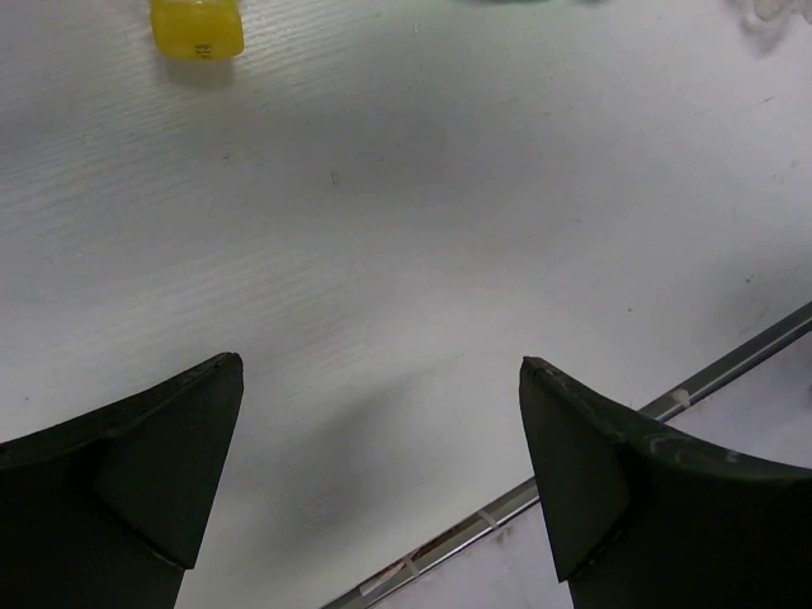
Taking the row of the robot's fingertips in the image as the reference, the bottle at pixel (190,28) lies above it.
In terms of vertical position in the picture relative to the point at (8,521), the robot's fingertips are further up.
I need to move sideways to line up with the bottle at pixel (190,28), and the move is 69 millimetres left.
